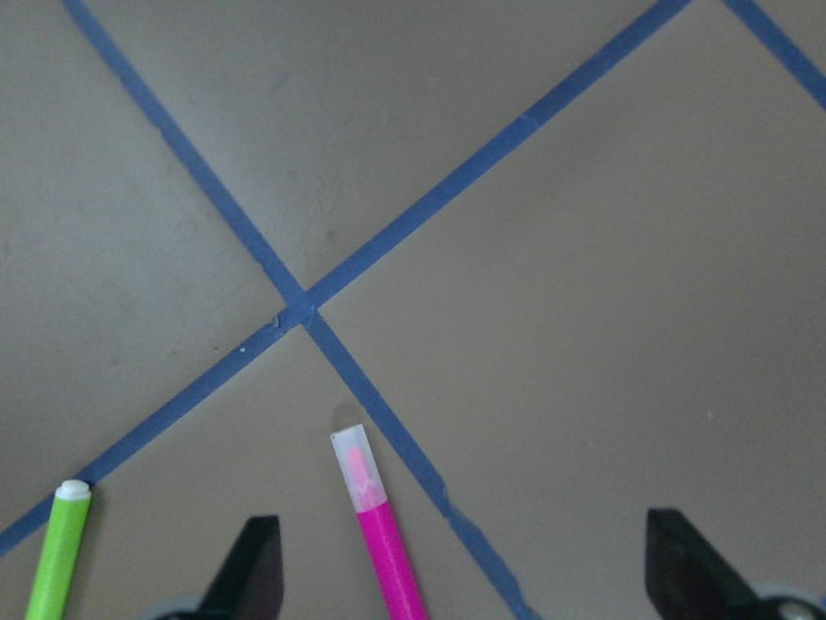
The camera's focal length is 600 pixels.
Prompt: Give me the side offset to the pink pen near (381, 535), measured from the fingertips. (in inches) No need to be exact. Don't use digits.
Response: one inch to the left

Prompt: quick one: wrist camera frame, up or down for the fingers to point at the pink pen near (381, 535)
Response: down

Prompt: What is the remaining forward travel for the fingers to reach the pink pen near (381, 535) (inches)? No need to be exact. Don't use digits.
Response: four inches

